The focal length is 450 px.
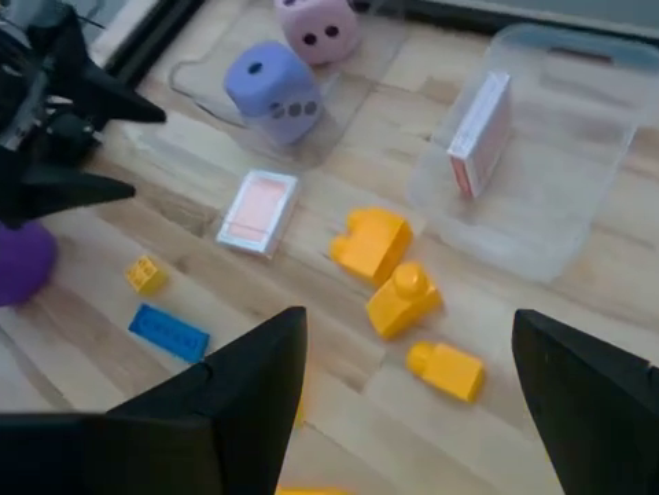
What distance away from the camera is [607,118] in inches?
15.67

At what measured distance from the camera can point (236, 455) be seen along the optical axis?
0.220 feet

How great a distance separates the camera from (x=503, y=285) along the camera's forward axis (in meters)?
0.38

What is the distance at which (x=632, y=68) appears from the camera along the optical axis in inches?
16.07

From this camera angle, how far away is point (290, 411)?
9.3 centimetres

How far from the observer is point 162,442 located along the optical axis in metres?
0.05

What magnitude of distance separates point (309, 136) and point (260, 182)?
8.1 cm

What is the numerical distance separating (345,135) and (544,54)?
0.751 ft

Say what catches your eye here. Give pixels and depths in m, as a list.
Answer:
- card (257,211): 0.489 m

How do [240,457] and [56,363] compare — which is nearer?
[240,457]

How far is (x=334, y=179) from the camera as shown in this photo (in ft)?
1.61

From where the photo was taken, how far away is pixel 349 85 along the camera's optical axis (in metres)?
0.54

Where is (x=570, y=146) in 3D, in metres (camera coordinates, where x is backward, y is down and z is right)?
(-0.402, -0.095, 0.227)

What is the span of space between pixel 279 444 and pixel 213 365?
2.4cm

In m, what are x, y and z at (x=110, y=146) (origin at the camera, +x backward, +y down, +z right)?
(-0.667, -0.144, -0.310)

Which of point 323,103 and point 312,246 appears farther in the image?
point 323,103

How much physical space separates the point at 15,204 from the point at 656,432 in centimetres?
33.9

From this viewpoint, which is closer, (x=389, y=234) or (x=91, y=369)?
(x=389, y=234)
